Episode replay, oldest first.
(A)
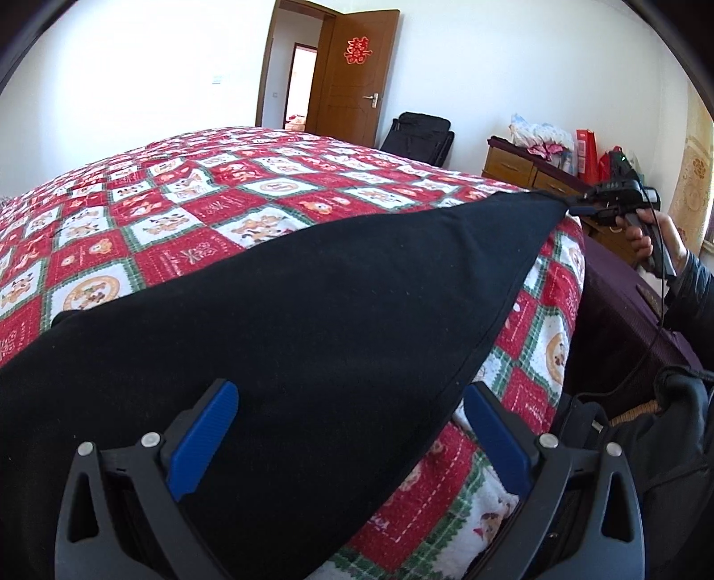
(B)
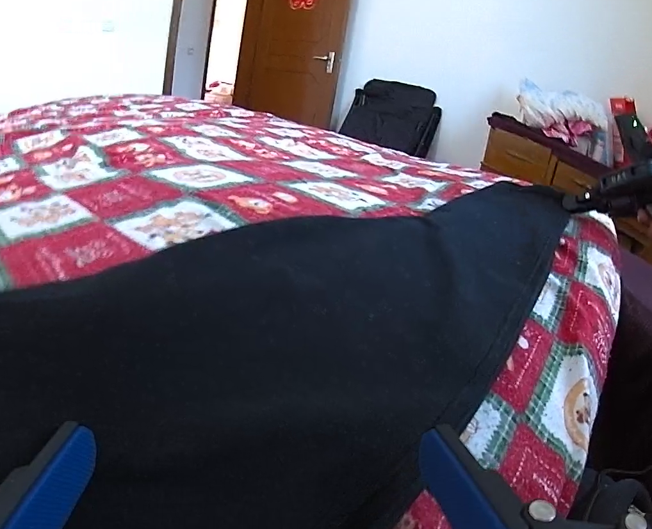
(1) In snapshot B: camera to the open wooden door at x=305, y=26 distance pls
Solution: That's 2481 mm.
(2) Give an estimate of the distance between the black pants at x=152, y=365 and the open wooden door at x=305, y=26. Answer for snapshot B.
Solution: Around 2957 mm.
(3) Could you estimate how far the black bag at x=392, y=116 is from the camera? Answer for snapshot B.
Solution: Around 2329 mm.
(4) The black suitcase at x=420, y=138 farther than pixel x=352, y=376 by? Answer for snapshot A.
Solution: Depth difference is 1857 mm.
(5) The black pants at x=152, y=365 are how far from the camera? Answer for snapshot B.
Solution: 118 mm or so.
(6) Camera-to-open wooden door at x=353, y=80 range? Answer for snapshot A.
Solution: 2050 mm, roughly.
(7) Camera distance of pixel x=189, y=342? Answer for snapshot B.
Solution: It's 133 mm away.
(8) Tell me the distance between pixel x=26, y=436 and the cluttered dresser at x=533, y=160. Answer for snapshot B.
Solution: Roughly 1789 mm in a straight line.
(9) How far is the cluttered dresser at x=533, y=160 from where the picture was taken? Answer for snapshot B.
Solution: Depth: 1481 mm.
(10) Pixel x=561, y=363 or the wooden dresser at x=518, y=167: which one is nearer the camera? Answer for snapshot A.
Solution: Pixel x=561, y=363 is closer.
